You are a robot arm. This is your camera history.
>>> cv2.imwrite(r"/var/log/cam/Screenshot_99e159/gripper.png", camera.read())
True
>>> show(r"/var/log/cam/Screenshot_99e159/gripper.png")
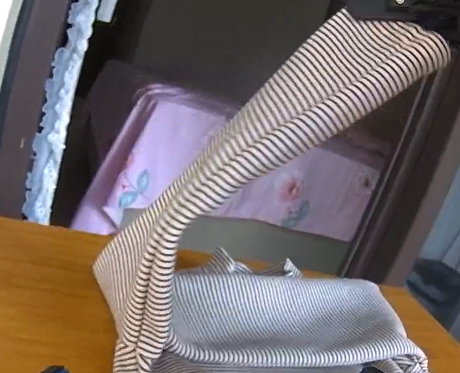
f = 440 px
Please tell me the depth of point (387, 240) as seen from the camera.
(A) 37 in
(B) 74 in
(A) 37 in
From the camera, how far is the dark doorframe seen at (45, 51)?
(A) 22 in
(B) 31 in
(A) 22 in
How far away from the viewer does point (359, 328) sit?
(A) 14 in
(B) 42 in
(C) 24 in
(A) 14 in
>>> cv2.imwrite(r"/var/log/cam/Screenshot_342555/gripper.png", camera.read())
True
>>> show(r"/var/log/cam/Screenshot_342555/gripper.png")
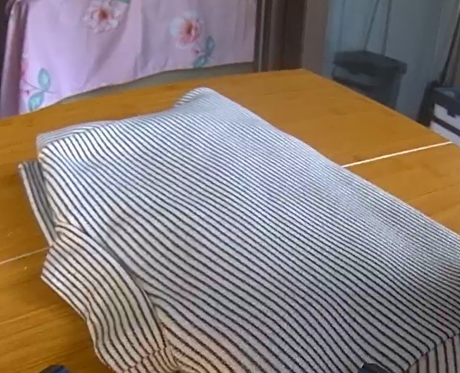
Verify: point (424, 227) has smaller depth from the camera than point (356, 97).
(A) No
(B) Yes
(B) Yes
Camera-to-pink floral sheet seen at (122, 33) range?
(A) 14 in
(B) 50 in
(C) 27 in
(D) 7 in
(B) 50 in
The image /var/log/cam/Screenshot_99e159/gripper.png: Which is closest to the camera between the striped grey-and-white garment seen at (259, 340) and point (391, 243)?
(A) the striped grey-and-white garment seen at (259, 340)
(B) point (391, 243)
(A) the striped grey-and-white garment seen at (259, 340)
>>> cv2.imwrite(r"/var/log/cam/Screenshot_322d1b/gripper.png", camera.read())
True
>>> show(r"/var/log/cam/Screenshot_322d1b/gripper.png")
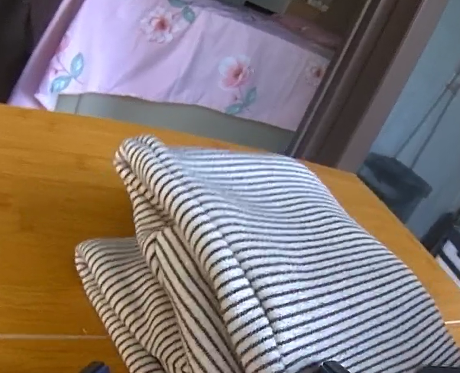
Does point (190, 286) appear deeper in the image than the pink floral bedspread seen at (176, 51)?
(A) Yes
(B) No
(B) No
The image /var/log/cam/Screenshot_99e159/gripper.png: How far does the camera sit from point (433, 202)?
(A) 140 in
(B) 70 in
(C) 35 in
(C) 35 in
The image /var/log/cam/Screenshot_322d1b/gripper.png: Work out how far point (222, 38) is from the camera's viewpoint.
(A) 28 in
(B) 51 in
(B) 51 in
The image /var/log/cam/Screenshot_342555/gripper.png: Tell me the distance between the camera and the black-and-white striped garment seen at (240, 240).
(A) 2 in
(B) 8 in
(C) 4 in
(B) 8 in
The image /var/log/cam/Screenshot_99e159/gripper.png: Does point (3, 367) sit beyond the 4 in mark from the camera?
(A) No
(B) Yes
(B) Yes
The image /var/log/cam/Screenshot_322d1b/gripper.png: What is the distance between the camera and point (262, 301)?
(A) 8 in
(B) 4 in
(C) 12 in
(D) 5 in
(D) 5 in
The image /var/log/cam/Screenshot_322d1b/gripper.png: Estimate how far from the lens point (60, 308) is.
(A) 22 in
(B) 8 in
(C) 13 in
(B) 8 in
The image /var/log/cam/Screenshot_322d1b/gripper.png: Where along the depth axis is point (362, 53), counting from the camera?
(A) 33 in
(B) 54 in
(A) 33 in
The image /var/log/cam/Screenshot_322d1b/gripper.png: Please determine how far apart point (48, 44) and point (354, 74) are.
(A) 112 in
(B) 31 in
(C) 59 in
(B) 31 in
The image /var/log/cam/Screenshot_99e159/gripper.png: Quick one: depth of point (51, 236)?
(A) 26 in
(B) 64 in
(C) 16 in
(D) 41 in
(C) 16 in
